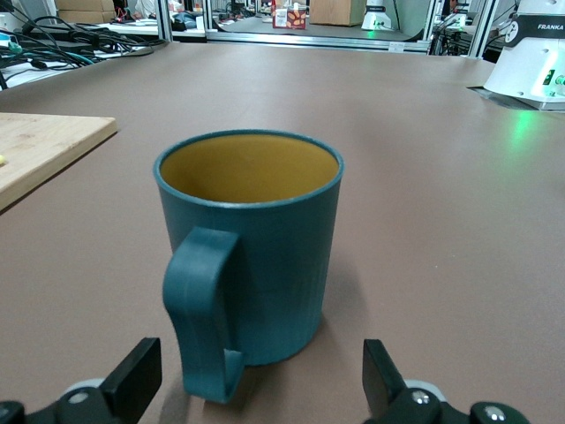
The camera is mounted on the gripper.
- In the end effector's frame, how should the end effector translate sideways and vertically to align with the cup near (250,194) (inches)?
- left 0.4 inches, then up 2.8 inches
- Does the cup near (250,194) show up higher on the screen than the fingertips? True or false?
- true
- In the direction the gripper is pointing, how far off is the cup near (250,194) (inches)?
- 1.3 inches
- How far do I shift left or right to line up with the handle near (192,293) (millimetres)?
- left 19 millimetres
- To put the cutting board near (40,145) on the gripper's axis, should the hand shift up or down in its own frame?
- up
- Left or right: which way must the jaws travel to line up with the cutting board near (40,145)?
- left
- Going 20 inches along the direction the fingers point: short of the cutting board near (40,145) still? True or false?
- false
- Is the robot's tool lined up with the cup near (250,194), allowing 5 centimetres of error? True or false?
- false
